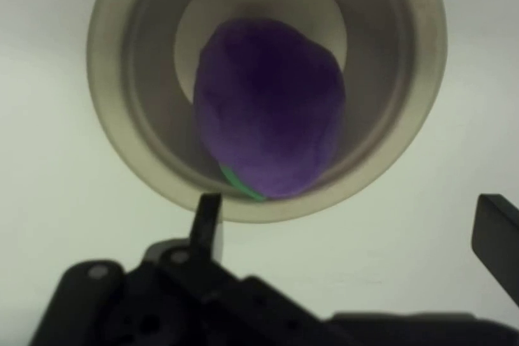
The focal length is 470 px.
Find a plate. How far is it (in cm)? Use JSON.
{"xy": [427, 50], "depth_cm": 21.0}
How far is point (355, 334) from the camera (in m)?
0.090
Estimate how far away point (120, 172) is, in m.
0.266
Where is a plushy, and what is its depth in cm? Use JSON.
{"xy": [268, 106], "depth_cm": 16.5}
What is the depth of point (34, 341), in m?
0.088
